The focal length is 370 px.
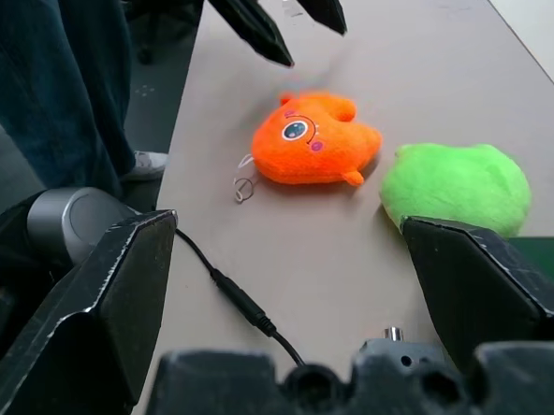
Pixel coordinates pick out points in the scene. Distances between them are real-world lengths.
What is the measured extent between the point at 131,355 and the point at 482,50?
505mm

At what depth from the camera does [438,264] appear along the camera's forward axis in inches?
3.38

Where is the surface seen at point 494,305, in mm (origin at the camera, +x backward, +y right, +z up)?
(-68, 39, -18)

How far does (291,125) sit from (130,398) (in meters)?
0.241

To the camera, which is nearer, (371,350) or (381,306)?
(371,350)

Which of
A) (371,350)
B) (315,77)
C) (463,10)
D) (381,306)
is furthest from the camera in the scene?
(463,10)

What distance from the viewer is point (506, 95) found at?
38.3 centimetres

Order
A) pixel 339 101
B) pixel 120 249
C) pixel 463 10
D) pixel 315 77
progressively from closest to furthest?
pixel 120 249
pixel 339 101
pixel 315 77
pixel 463 10

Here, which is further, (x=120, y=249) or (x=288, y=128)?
(x=288, y=128)

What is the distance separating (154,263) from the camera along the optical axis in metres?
0.083

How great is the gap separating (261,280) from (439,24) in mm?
423

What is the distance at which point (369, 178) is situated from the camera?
307 millimetres

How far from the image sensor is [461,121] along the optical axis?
355 millimetres

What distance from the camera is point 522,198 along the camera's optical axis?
24.2 centimetres

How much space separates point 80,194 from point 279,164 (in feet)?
0.702

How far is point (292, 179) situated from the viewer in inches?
11.10

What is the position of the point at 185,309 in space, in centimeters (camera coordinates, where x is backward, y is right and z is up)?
(-23.8, -5.9, -6.7)

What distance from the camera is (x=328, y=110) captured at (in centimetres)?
30.2

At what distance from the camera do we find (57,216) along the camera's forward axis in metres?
0.331

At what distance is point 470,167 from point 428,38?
276 millimetres

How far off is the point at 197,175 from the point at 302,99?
10.8 cm

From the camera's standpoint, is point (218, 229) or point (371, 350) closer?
point (371, 350)

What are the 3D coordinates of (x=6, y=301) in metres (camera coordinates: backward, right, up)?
(-0.287, -0.218, -0.076)
